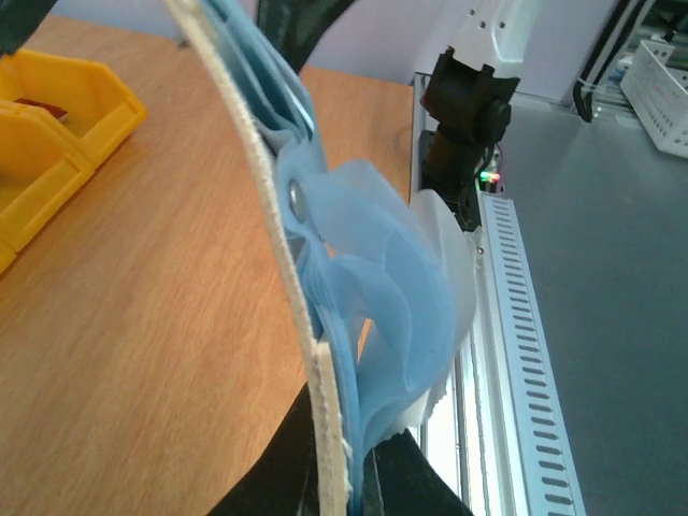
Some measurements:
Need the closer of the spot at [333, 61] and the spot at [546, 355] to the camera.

the spot at [546, 355]

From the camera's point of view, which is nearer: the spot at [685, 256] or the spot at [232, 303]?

the spot at [232, 303]

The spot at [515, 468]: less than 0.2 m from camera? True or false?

false

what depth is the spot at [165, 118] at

approx. 0.549 m

